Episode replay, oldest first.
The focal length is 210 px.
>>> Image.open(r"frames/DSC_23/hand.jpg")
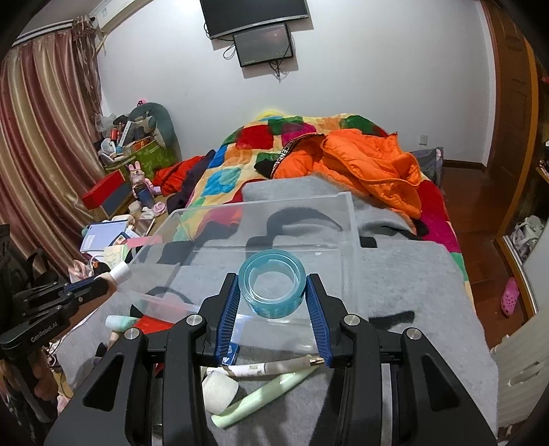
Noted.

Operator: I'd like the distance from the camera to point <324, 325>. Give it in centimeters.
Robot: 7.7 centimetres
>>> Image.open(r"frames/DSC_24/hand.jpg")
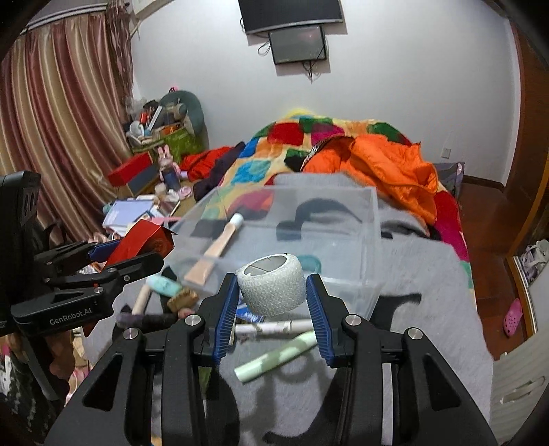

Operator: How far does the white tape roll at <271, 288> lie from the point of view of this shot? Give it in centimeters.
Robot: 10.8 centimetres
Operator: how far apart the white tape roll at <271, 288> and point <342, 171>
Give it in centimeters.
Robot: 44.4 centimetres
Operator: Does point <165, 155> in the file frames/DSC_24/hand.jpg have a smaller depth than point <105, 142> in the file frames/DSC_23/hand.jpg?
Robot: yes
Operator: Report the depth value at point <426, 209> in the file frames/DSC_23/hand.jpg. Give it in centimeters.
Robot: 50.2 centimetres
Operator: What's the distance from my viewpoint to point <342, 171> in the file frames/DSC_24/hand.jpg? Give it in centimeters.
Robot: 48.0 centimetres
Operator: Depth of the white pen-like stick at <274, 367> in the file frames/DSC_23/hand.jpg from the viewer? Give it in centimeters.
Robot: 15.2 centimetres
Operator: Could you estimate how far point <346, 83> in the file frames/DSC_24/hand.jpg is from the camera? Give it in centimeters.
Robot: 126.0 centimetres
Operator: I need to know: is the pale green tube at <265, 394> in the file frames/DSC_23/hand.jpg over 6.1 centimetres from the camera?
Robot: yes
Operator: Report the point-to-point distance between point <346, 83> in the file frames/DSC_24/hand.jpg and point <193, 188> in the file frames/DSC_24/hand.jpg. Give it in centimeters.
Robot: 134.2 centimetres
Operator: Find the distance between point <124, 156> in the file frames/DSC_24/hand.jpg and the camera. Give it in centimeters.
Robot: 153.9 centimetres
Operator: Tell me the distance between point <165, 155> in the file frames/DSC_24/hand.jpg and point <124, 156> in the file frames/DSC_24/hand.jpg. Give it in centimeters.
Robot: 86.3 centimetres
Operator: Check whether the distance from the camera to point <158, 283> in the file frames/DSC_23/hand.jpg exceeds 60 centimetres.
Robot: no
